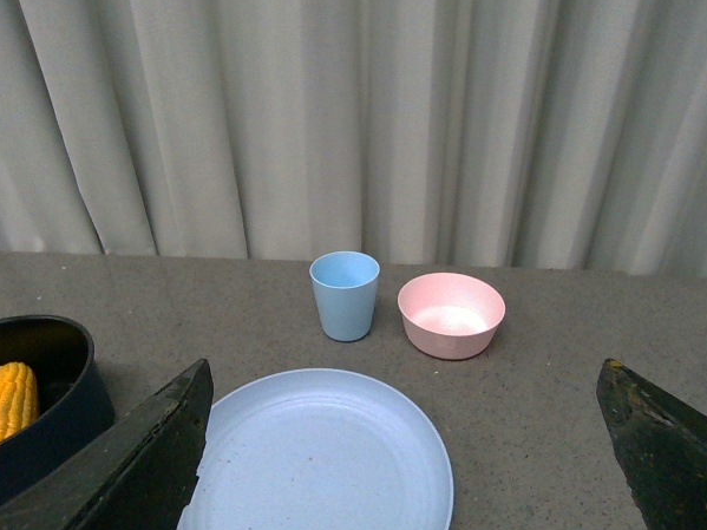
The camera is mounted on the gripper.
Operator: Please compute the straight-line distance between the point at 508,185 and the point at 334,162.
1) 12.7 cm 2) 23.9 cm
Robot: 2
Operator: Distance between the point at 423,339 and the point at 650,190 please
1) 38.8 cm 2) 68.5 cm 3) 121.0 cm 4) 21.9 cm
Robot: 1
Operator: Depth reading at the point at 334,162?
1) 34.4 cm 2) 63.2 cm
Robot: 2
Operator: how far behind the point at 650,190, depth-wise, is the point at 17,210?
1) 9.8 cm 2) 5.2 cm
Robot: 1
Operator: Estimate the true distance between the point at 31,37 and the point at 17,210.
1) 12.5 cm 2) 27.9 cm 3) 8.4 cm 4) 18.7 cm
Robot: 2
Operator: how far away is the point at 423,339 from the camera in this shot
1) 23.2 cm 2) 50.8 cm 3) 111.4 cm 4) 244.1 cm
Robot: 2
